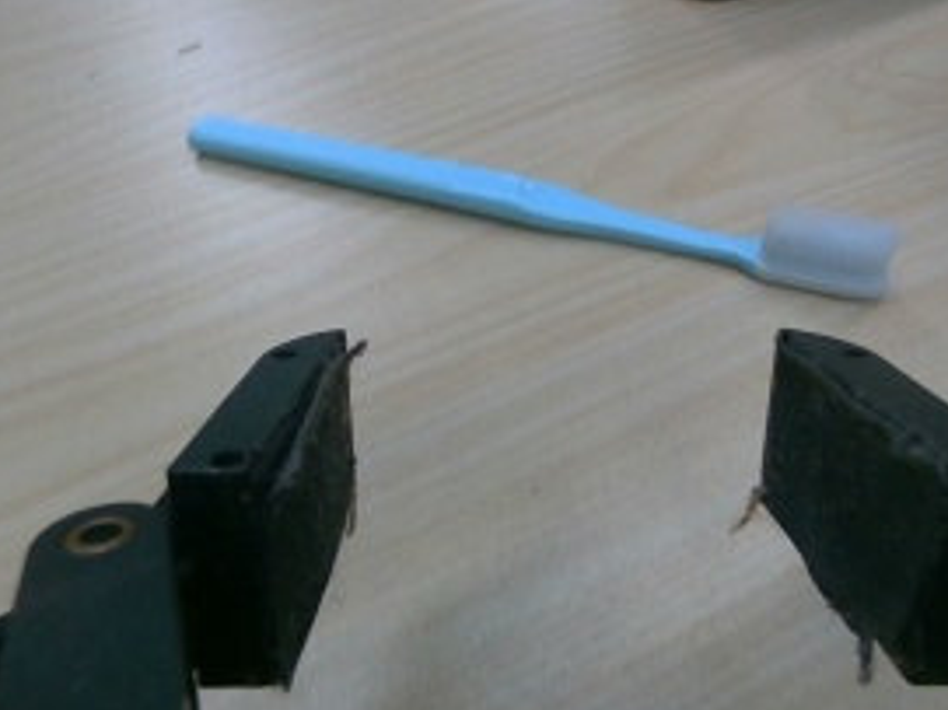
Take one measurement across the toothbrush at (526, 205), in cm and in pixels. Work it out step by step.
Physical span ≈ 18.4 cm
Edge pixels: (197, 152), (891, 264)
Span in pixels = √((891 - 197)² + (264 - 152)²) = 703 px
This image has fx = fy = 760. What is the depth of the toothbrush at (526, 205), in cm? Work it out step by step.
Distance = focal length · physical span / span in pixels = 760 · 18.4 / 703 = 19.9 cm
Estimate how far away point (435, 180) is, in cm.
19.6
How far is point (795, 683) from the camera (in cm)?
11.8
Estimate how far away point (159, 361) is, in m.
0.167
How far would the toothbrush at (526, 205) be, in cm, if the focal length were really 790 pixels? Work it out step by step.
Distance = focal length · physical span / span in pixels = 790 · 18.4 / 703 = 20.7 cm
